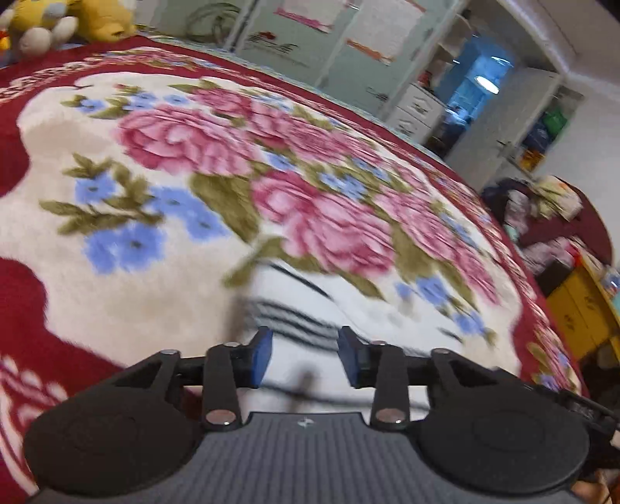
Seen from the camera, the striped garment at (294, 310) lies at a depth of twenty-one centimetres.
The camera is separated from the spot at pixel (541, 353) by forty-seven centimetres.
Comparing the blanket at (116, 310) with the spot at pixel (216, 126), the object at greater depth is the spot at pixel (216, 126).
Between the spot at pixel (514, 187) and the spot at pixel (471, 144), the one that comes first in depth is the spot at pixel (514, 187).
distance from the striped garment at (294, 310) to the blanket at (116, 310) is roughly fourteen centimetres
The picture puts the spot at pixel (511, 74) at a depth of two hundred seven centimetres.
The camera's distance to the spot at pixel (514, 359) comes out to thirty-nine centimetres.
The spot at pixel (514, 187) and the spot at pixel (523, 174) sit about seventy-seven centimetres from each other.
